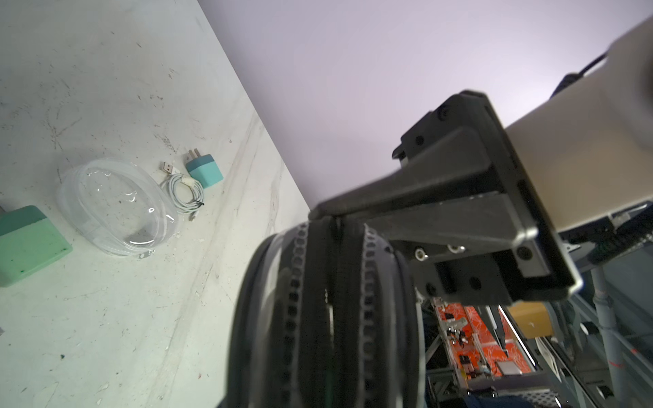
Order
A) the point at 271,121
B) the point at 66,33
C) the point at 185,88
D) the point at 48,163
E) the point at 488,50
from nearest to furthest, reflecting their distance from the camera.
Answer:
the point at 48,163
the point at 66,33
the point at 185,88
the point at 488,50
the point at 271,121

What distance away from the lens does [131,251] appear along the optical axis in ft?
0.840

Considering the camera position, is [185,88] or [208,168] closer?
[208,168]

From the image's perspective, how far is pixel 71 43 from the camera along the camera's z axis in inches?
11.31

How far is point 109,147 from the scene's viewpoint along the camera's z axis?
0.284 m

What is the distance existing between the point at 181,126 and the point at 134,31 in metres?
0.159

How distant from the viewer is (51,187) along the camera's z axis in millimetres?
224

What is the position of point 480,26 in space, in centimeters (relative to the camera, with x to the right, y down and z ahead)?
(38.0, -39.1, 54.7)

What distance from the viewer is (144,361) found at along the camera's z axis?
238 mm

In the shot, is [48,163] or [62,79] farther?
[62,79]

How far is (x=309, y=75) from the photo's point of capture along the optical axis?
661 millimetres

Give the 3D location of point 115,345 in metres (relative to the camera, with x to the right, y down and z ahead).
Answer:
(-0.200, 0.132, 0.223)

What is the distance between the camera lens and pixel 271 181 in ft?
1.964

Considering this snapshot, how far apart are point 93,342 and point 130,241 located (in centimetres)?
9.7

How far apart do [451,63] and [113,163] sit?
715 millimetres

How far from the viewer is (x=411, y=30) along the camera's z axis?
0.577m

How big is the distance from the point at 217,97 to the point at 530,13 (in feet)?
2.409
